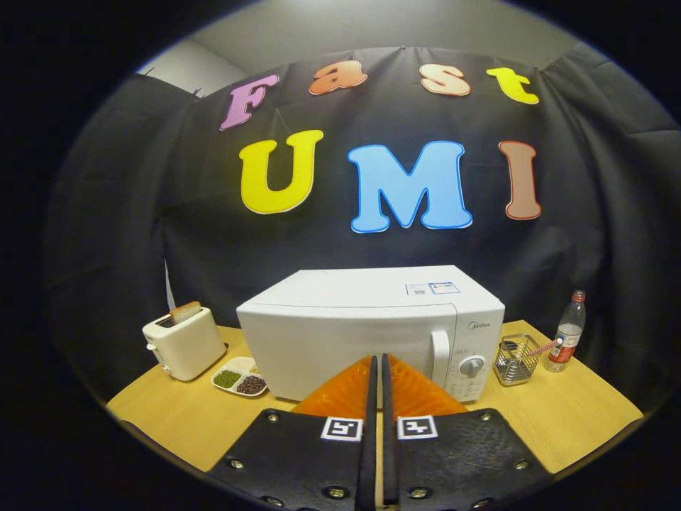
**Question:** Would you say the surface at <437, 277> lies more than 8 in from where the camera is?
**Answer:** Yes.

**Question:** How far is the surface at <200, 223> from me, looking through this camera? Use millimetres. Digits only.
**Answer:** 753

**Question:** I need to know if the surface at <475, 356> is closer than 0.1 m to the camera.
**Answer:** No.

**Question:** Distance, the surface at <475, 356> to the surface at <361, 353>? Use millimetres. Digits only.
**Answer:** 160

